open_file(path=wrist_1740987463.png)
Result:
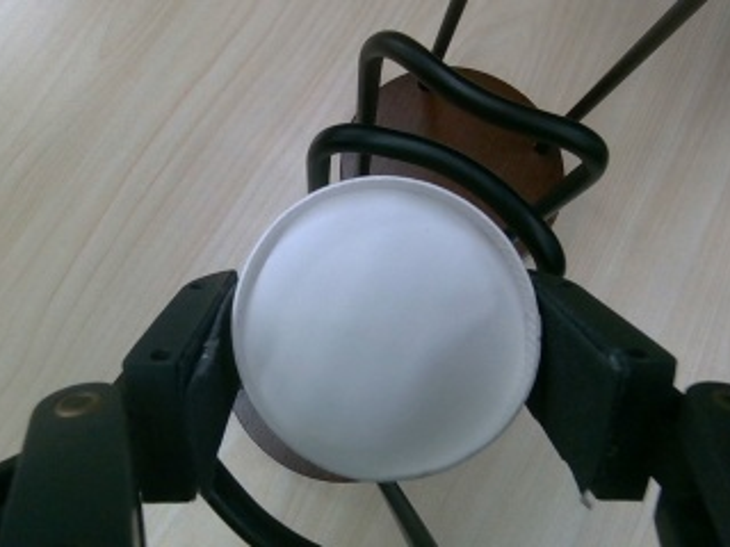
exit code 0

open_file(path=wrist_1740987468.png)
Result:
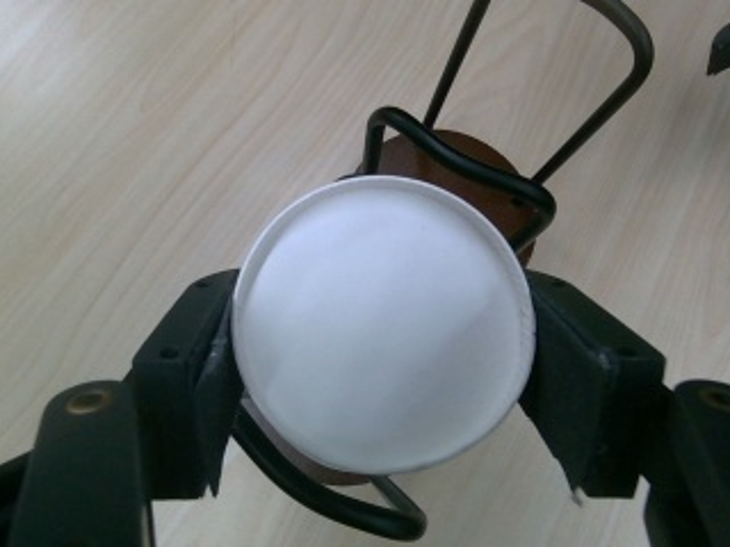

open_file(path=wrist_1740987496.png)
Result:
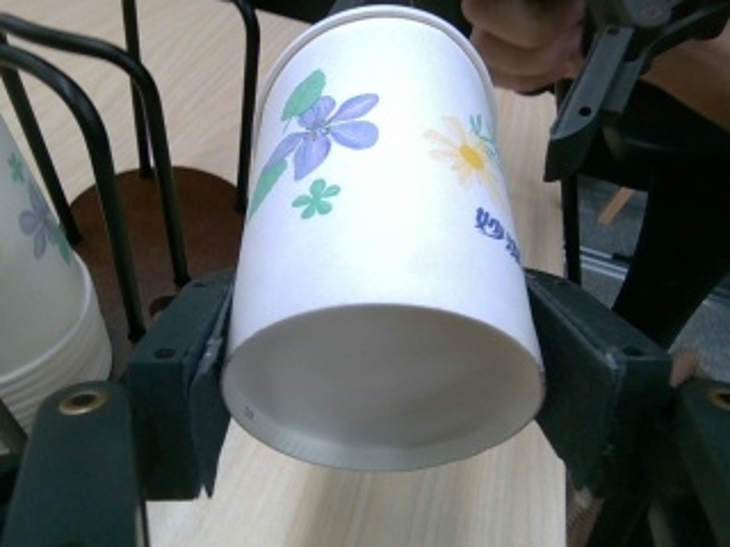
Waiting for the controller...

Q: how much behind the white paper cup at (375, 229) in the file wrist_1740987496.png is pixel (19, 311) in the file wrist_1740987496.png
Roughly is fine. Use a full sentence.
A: The camera's distance to pixel (19, 311) in the file wrist_1740987496.png is greater than its distance to the white paper cup at (375, 229) in the file wrist_1740987496.png by 72mm.
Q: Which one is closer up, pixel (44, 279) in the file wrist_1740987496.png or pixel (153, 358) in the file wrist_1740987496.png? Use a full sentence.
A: Between pixel (44, 279) in the file wrist_1740987496.png and pixel (153, 358) in the file wrist_1740987496.png, the lens is nearest to pixel (153, 358) in the file wrist_1740987496.png.
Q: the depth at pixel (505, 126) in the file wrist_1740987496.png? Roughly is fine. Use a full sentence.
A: The camera is separated from pixel (505, 126) in the file wrist_1740987496.png by 436mm.
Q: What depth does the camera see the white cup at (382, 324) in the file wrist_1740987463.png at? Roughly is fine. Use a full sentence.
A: Along the camera's viewing axis, the white cup at (382, 324) in the file wrist_1740987463.png is 82mm out.
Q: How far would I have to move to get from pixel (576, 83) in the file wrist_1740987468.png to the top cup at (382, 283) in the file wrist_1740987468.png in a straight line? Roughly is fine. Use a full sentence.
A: Measured in 3D, the distance from pixel (576, 83) in the file wrist_1740987468.png to the top cup at (382, 283) in the file wrist_1740987468.png is 300mm.
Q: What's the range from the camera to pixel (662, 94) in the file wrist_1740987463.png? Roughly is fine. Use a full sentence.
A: The image puts pixel (662, 94) in the file wrist_1740987463.png at a depth of 268mm.
